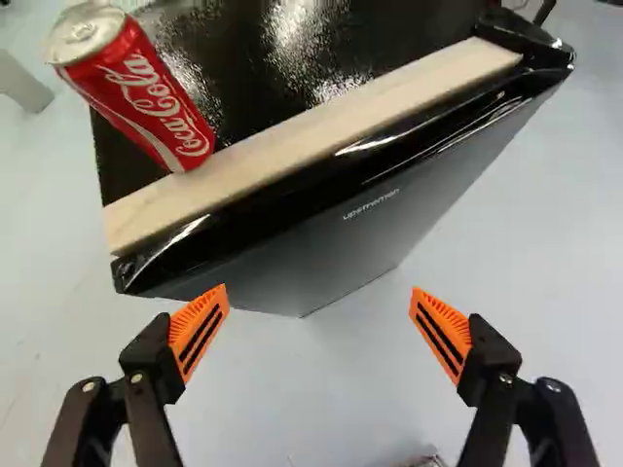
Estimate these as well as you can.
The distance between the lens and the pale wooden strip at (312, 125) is 22 cm.
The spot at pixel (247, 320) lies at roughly 96 cm from the camera.
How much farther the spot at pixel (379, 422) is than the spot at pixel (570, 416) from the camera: 71 cm.
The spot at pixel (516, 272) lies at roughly 92 cm from the camera.
